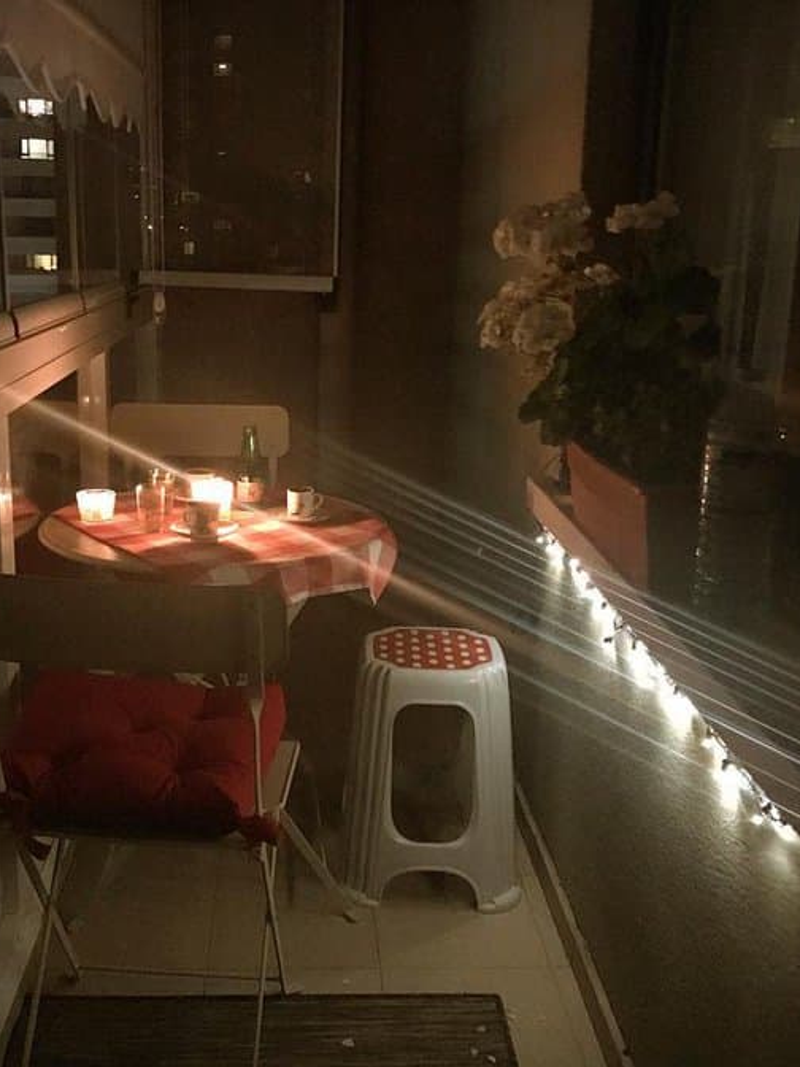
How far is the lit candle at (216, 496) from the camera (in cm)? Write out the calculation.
Endpoints: (219, 476), (220, 520)
Actual span ≈ 11.7 cm
Apparent span = √((220 − 219)² + (520 − 476)²) = 44 px
Focal length ≈ 1120 px
Depth = focal length × actual span ÷ apparent span = 1120 × 11.7 ÷ 44 = 297.8 cm
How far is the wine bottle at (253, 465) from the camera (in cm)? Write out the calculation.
Endpoints: (255, 426), (246, 505)
Actual span ≈ 23.4 cm
Apparent span = √((255 − 246)² + (505 − 426)²) = 80 px
Depth = focal length × actual span ÷ apparent span = 1120 × 23.4 ÷ 80 = 327.6 cm
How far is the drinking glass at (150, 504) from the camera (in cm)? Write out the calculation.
Endpoints: (151, 482), (151, 532)
Actual span ≈ 12.8 cm
Apparent span = 532 − 482 = 50 px
Depth = focal length × actual span ÷ apparent span = 1120 × 12.8 ÷ 50 = 286.7 cm
